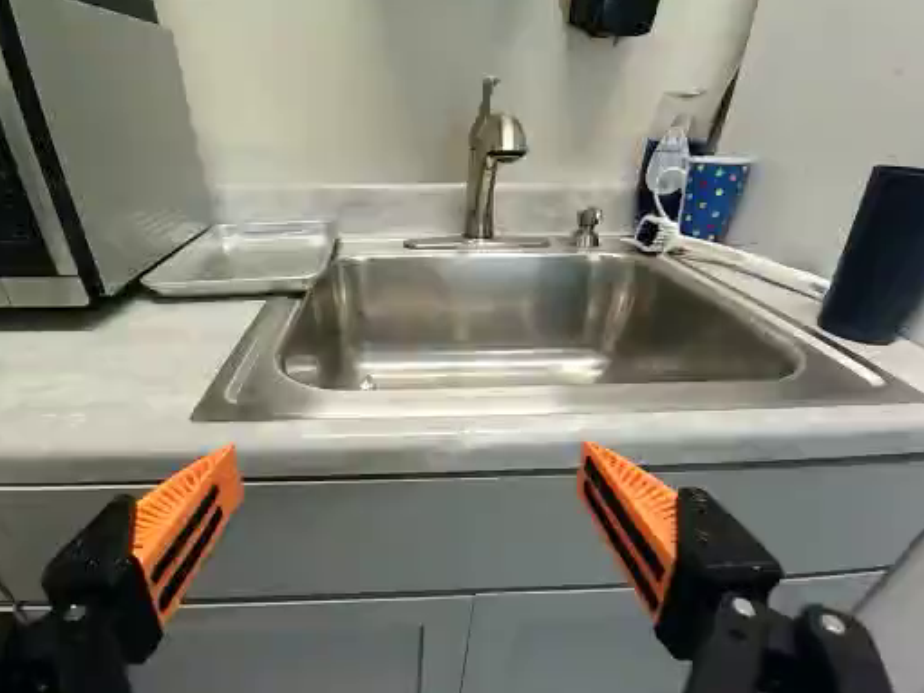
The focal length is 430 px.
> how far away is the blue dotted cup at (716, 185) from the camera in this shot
66.7 centimeters
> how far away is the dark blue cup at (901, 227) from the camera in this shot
39.4 centimeters
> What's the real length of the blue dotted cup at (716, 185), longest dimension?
12.4 centimeters
